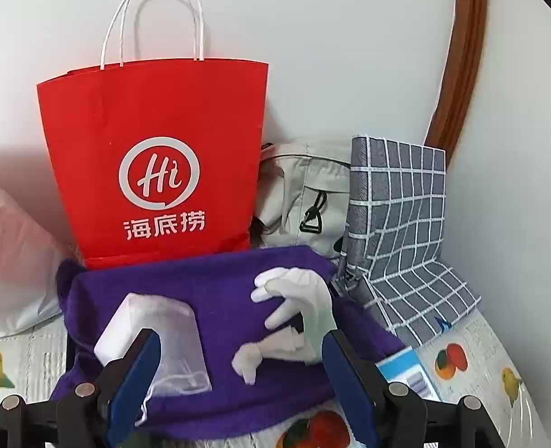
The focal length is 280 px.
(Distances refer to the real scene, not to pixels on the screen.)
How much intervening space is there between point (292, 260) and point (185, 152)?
0.21 metres

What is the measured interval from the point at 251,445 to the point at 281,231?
0.29 meters

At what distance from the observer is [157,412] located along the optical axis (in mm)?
206

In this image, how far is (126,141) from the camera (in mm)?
231

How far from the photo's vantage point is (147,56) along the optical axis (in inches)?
11.11

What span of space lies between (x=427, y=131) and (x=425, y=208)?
27.0 cm

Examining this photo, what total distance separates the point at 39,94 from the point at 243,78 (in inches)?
7.77

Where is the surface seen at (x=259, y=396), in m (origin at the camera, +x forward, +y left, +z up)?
(0.241, 0.013, -0.173)

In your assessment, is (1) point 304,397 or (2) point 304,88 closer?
(1) point 304,397

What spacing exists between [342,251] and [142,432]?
1.122ft

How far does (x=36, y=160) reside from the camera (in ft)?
0.89

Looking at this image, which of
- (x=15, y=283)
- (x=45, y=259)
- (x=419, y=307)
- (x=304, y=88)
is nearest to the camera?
(x=15, y=283)

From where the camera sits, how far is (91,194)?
24.4 cm

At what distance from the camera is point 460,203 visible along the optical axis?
56.7cm

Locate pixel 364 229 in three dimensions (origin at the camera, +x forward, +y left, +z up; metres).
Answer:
(0.346, -0.116, -0.005)

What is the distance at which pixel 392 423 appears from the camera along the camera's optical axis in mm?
58

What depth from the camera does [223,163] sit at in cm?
29.1

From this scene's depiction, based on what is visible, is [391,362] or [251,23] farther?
[251,23]

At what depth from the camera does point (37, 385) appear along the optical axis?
0.18 metres

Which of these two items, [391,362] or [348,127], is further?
[348,127]

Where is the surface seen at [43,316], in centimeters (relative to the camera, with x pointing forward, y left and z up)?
(23.4, 27.8, -10.3)

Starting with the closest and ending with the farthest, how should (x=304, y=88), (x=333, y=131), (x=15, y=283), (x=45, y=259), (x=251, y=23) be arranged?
(x=15, y=283) < (x=45, y=259) < (x=251, y=23) < (x=304, y=88) < (x=333, y=131)

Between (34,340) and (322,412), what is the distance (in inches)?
14.05
